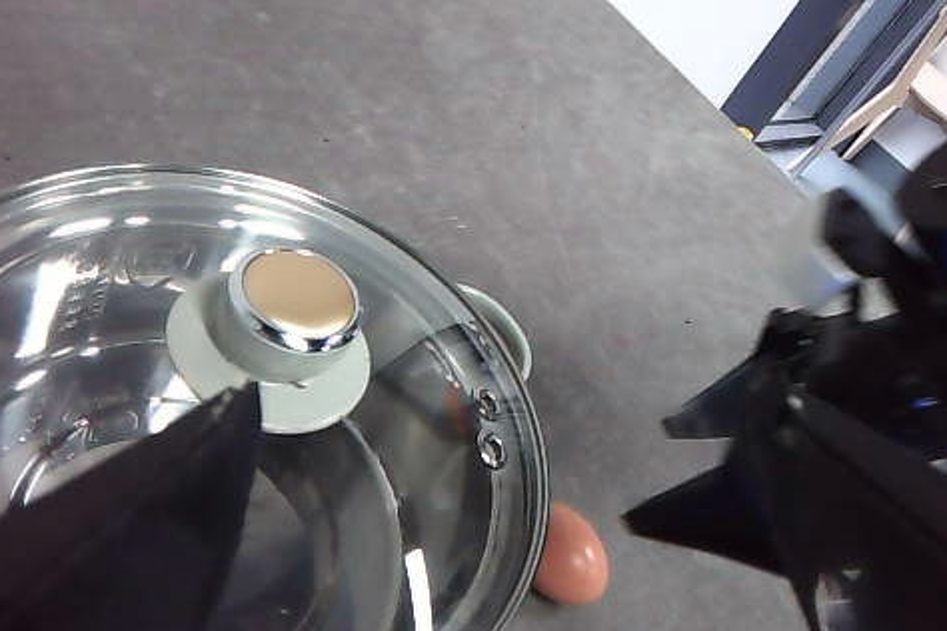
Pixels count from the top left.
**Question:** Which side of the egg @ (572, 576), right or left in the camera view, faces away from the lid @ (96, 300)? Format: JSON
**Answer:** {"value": "right"}

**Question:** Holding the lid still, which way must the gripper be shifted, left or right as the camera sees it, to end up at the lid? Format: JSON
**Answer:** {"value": "left"}

